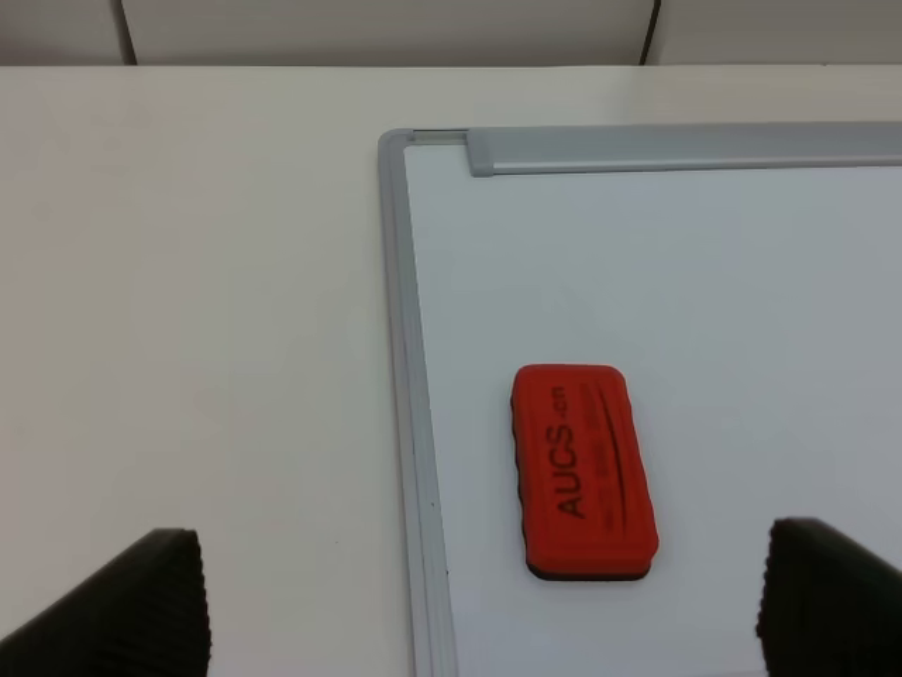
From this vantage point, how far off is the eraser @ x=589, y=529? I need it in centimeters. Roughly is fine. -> Estimated at 38 centimetres.
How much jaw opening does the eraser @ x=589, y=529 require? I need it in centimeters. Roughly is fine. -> Somewhere near 6 centimetres.
